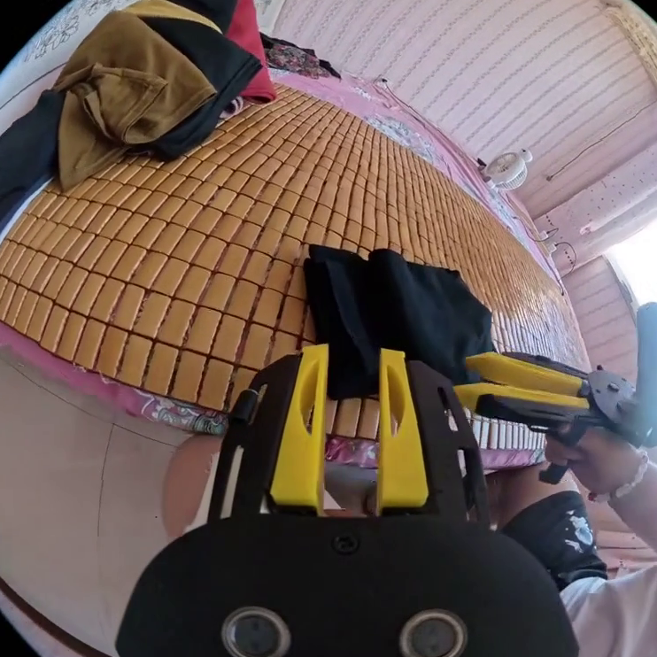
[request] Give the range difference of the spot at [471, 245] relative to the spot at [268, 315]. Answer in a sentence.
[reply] The gap is 30.7 centimeters.
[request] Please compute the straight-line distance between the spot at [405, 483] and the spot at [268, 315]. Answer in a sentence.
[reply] My estimate is 19.3 centimeters.
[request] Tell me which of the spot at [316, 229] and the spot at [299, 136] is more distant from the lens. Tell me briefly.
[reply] The spot at [299, 136], I'd say.
